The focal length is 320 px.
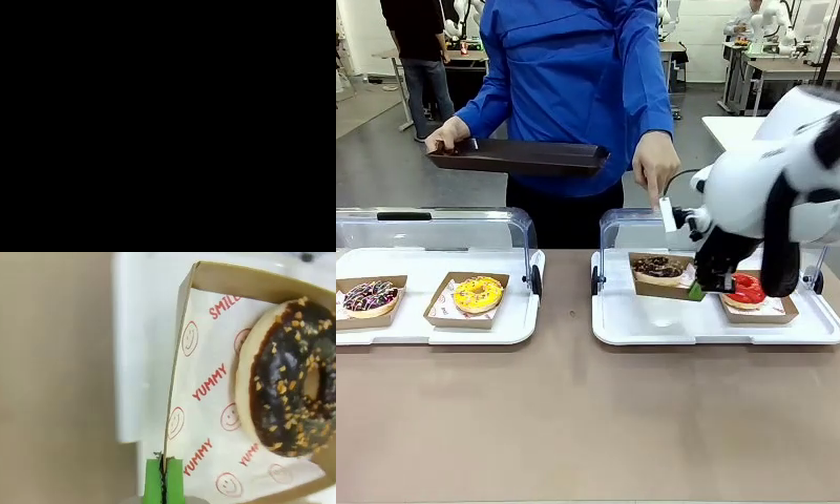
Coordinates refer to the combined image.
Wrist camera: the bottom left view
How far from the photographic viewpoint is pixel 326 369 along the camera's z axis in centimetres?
16.8

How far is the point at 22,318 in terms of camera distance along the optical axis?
240 millimetres

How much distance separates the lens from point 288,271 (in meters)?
0.280

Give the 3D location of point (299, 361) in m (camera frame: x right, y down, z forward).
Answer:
(0.070, -0.009, 0.160)

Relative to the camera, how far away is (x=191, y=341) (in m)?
0.159

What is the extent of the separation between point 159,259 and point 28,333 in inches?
4.83

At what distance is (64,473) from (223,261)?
23.2 cm

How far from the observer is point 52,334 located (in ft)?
0.812

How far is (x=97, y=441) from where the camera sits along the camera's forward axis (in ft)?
0.869

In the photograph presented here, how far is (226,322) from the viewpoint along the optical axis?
0.164 metres

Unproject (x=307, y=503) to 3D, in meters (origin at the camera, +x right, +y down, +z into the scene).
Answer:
(0.146, 0.128, 0.290)

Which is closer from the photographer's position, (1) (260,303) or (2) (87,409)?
(1) (260,303)

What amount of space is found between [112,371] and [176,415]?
4.48 inches

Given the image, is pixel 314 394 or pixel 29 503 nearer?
pixel 314 394

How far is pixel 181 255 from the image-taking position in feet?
0.828

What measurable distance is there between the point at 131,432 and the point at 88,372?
6.2 cm
